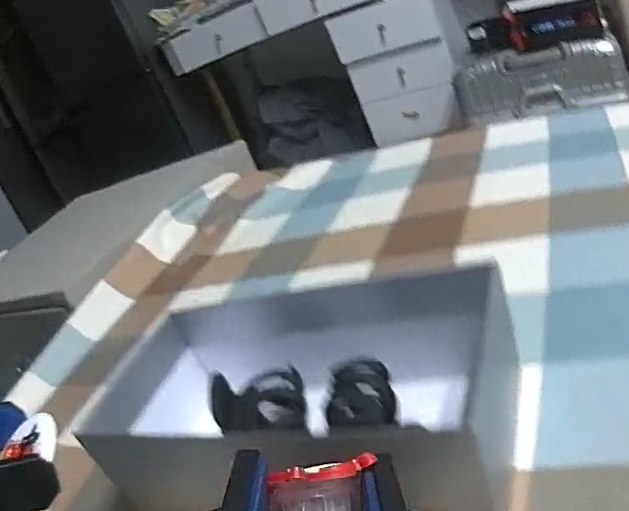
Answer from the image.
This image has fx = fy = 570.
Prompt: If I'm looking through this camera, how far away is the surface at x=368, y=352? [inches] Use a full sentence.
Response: Judging by eye, the surface at x=368, y=352 is 10.8 inches from the camera.

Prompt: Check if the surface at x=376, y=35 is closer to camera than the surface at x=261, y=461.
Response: No

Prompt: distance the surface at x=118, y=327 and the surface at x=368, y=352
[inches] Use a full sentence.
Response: The surface at x=118, y=327 and the surface at x=368, y=352 are 11.8 inches apart.

